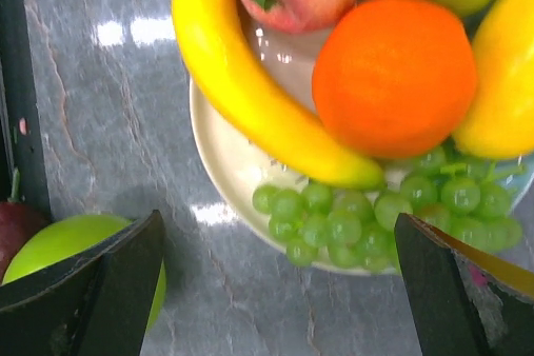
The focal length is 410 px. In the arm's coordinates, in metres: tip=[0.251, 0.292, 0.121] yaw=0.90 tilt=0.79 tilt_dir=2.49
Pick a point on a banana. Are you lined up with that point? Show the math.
Banana: at (224, 67)
Where the gripper would land if lowered straight down: (284, 197)
Offset right in the image ≈ -0.029 m
Offset up in the image ≈ 0.067 m
Image right, in the arm's axes = (cos(yaw), sin(yaw)) = (cos(0.90), sin(0.90)) = (0.622, 0.783)
Image up, in the arm's axes = (-sin(yaw), cos(yaw)) = (-0.783, 0.622)
Move = offset right * image right + offset up * image up = -0.029 * (0.622, 0.783) + 0.067 * (-0.783, 0.622) = (-0.070, 0.019) m
Goal = tip + move = (0.251, 0.292) + (-0.070, 0.019) = (0.181, 0.311) m
Distance to move = sqrt((-0.070)^2 + 0.019^2) = 0.073 m
Lined up (within 0.02 m)? 0.073 >= 0.02, so no
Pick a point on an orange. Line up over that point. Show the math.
Orange: at (395, 71)
Where the gripper would land if lowered straight down: (284, 197)
Offset right in the image ≈ 0.047 m
Offset up in the image ≈ 0.059 m
Image right, in the arm's axes = (cos(yaw), sin(yaw)) = (cos(0.90), sin(0.90)) = (0.622, 0.783)
Image up, in the arm's axes = (-sin(yaw), cos(yaw)) = (-0.783, 0.622)
Move = offset right * image right + offset up * image up = 0.047 * (0.622, 0.783) + 0.059 * (-0.783, 0.622) = (-0.017, 0.073) m
Goal = tip + move = (0.251, 0.292) + (-0.017, 0.073) = (0.234, 0.365) m
Distance to move = sqrt((-0.017)^2 + 0.073^2) = 0.075 m
Lined up to begin with (within 0.02 m)? 0.075 >= 0.02, so no
